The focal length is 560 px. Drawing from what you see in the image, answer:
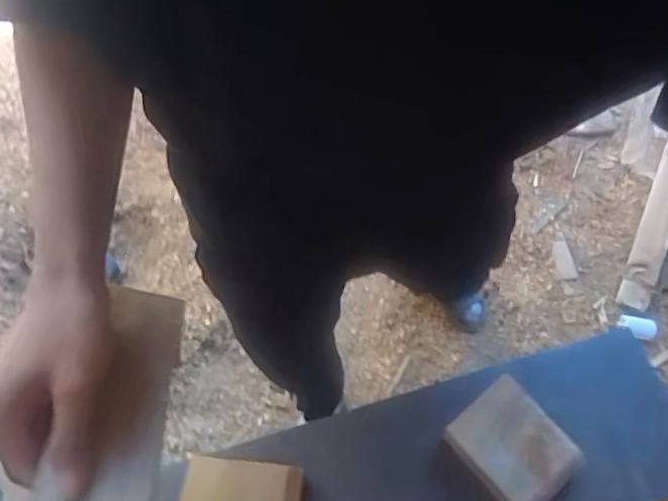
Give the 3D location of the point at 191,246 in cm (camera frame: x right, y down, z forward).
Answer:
(-39.6, -1.1, 159.3)

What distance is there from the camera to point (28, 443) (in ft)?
1.212

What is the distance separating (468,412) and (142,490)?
0.312 meters

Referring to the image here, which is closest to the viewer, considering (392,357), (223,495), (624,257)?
(223,495)

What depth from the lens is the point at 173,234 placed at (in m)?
1.579

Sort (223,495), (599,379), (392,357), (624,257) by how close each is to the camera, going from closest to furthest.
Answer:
(223,495) < (599,379) < (392,357) < (624,257)

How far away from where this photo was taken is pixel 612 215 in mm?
1667

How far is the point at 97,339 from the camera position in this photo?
1.269 feet

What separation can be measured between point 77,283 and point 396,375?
1.075 meters

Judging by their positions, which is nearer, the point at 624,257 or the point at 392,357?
the point at 392,357

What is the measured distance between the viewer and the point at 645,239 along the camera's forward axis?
1572mm

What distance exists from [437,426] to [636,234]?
4.339 feet

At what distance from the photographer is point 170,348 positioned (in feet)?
1.505

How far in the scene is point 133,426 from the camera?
0.407 meters

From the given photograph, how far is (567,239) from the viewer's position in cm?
158.4

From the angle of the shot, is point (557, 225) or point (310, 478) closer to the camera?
point (310, 478)

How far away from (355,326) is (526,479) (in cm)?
95.9

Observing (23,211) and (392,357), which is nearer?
(392,357)

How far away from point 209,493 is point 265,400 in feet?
2.789

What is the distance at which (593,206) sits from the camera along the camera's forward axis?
1.698 m

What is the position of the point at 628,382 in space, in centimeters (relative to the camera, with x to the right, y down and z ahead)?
(32.4, 14.5, 60.4)

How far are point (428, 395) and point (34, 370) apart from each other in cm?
36.8

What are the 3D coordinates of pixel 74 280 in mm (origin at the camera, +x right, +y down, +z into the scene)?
(-170, 19, 381)
